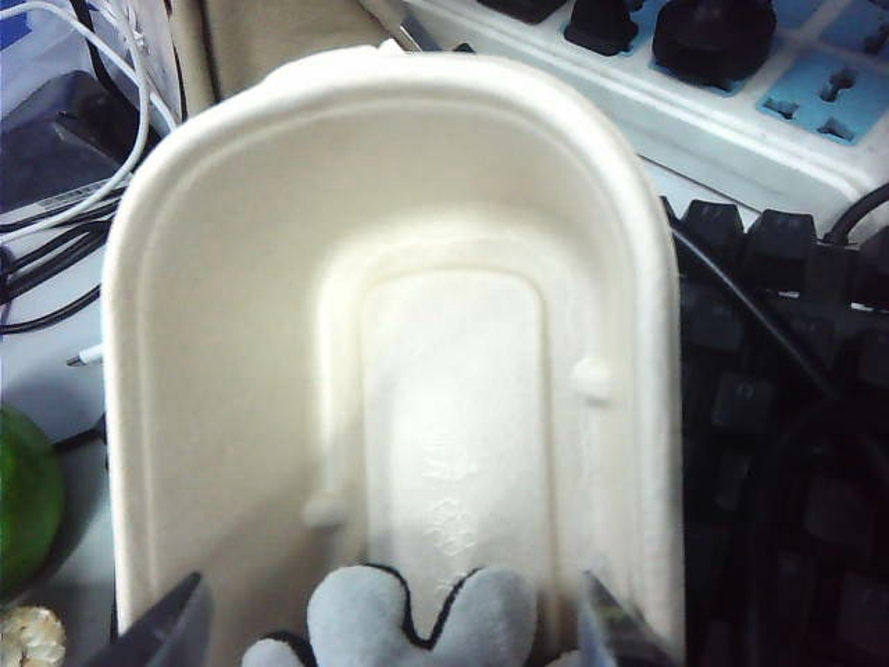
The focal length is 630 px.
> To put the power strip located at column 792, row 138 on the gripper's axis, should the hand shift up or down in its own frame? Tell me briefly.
The gripper should go up.
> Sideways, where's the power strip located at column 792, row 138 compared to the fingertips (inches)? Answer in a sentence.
For the fingers to line up with the power strip located at column 792, row 138, the hand should shift 4.6 in right.
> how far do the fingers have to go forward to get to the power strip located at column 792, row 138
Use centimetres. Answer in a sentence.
The forward offset of the power strip located at column 792, row 138 from the gripper's fingertips along the gripper's pointing direction is 15.2 cm.
